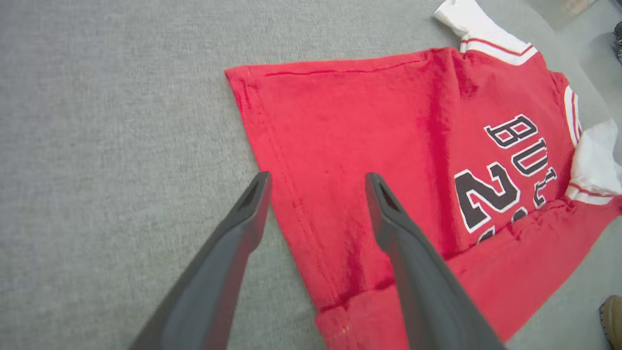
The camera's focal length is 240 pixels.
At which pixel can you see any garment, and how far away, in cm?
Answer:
369,145, 17.9cm
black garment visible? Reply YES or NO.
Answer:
NO.
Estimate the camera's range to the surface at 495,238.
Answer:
18.2cm.
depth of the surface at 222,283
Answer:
6.3cm.
